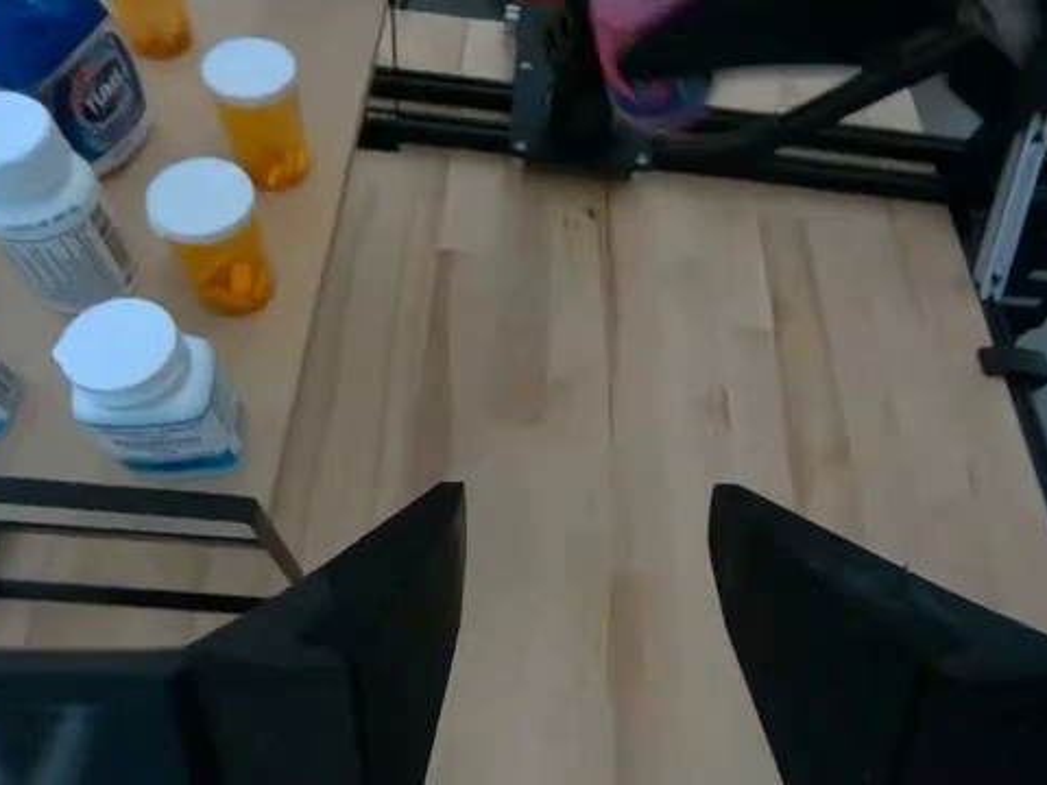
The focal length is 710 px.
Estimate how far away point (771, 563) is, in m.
0.09
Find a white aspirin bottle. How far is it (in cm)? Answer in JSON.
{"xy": [153, 404], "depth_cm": 25.7}
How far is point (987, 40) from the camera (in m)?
0.20
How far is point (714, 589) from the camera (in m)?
0.47
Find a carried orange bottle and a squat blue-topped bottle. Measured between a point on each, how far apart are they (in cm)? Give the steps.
Carried orange bottle: pixel (251, 64), depth ≈ 34.7 cm
Squat blue-topped bottle: pixel (53, 53), depth ≈ 32.1 cm
Difference in the image plane ≈ 8.2 cm
Depth difference = 34.7 - 32.1 = 2.6 cm
Total distance = √(difference in the image plane² + depth difference²) = √(8.2² + 2.6²) = 8.6 cm
